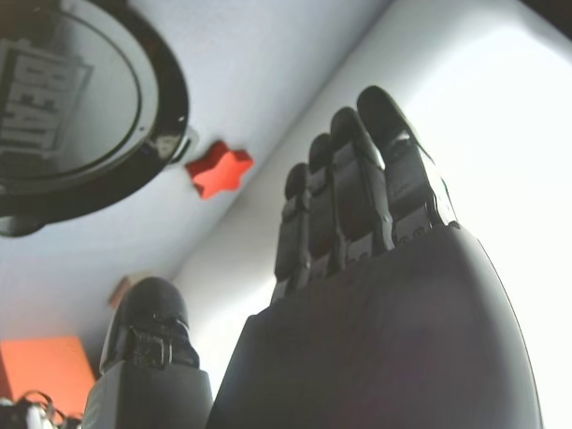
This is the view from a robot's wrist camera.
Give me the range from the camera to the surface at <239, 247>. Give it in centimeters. Around 36.5 centimeters.
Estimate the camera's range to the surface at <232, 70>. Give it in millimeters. Around 215 millimeters.
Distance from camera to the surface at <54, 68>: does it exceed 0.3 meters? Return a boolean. False
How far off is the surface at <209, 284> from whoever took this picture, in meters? Around 0.398 meters.
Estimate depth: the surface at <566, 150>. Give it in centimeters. Around 21.6 centimeters.
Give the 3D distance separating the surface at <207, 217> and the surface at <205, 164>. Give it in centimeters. Around 9.6 centimeters.
